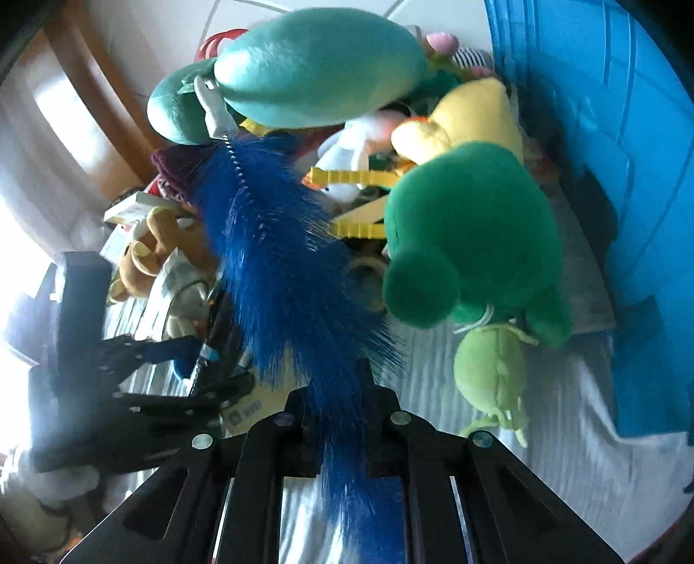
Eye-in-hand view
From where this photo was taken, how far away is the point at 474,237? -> 10.9cm
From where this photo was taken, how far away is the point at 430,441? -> 6.5cm
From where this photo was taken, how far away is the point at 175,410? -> 13.0cm
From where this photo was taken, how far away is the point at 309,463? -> 6.6cm
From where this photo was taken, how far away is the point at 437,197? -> 12.0cm
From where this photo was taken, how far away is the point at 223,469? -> 6.1cm
